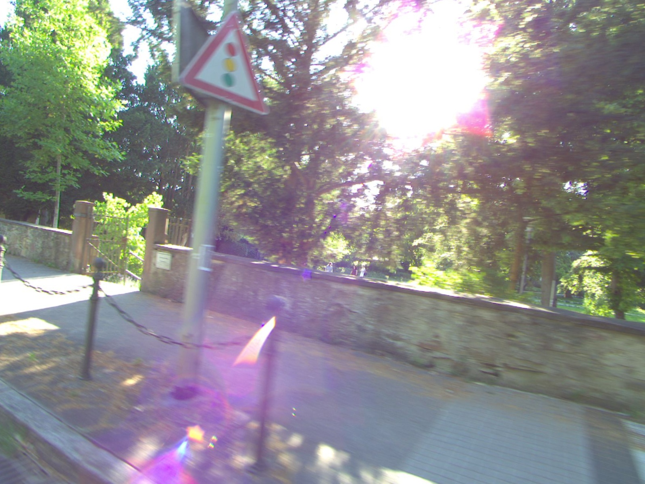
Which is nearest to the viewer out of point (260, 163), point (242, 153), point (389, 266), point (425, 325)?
point (425, 325)

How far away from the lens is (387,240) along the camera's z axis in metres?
6.71

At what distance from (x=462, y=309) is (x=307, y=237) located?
3.90 m

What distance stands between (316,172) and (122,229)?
26.4 feet

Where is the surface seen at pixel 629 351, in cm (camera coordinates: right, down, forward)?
(295, 101, 389)

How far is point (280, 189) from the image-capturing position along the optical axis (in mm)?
7609

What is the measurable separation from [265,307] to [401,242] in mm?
2305

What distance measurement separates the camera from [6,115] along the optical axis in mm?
14051

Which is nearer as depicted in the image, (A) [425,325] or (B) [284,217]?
(A) [425,325]

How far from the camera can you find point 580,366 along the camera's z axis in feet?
13.4

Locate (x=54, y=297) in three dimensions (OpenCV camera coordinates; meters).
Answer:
(-4.42, 0.88, 6.41)

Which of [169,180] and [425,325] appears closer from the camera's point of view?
[425,325]

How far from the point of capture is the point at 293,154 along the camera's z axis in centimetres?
703

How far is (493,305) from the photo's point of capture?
4474 mm

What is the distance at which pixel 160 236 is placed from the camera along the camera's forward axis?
25.4 feet

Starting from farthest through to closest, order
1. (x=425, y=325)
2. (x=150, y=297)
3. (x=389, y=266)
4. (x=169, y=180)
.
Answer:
(x=169, y=180) → (x=150, y=297) → (x=389, y=266) → (x=425, y=325)

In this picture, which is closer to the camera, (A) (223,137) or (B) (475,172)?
(A) (223,137)

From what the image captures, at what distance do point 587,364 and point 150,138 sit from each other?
2127 cm

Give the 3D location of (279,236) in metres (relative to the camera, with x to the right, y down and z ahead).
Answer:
(-0.85, -0.11, 7.86)

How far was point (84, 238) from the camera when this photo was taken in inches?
358

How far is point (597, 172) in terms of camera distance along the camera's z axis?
5.39 metres

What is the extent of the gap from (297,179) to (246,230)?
5.01 feet

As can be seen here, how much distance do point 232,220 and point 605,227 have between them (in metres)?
6.75
